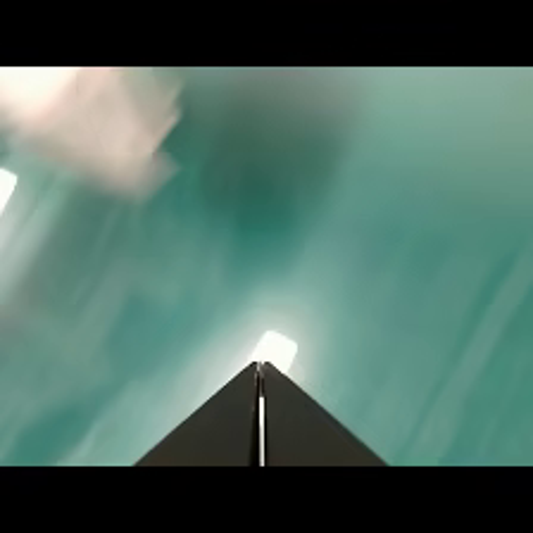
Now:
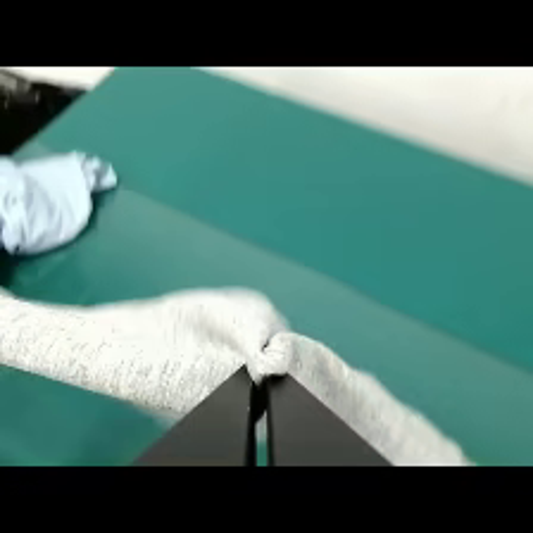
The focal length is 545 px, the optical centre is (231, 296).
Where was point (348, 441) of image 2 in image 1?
on the gripper
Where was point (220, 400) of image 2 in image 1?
on the gripper
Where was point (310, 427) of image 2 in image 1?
on the gripper
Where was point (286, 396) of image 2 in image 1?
on the gripper
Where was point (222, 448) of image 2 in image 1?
on the gripper
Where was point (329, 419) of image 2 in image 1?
on the gripper
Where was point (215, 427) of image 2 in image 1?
on the gripper
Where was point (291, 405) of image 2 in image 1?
on the gripper
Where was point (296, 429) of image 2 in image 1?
on the gripper
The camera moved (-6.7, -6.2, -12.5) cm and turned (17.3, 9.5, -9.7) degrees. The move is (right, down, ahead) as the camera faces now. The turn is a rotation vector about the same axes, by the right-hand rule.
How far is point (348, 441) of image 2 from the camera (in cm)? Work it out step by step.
Match in image 1: it moves with the camera, so can't triangulate
Depth: about 11.4 cm
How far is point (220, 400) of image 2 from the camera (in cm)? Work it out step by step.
Match in image 1: it moves with the camera, so can't triangulate
Depth: about 13.6 cm
